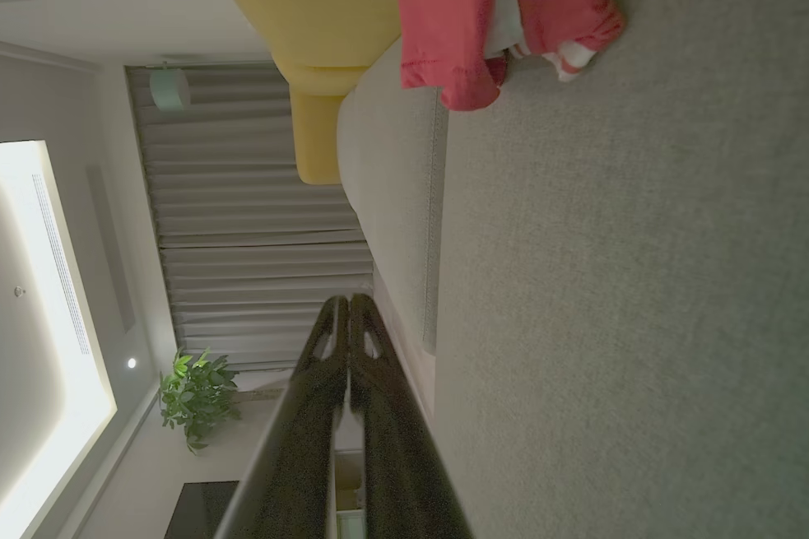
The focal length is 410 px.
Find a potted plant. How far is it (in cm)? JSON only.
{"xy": [197, 394], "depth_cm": 332.0}
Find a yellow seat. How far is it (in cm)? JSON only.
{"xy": [312, 4], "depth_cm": 65.4}
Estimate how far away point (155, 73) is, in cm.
277.2
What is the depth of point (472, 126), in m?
0.293
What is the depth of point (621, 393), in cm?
15.1
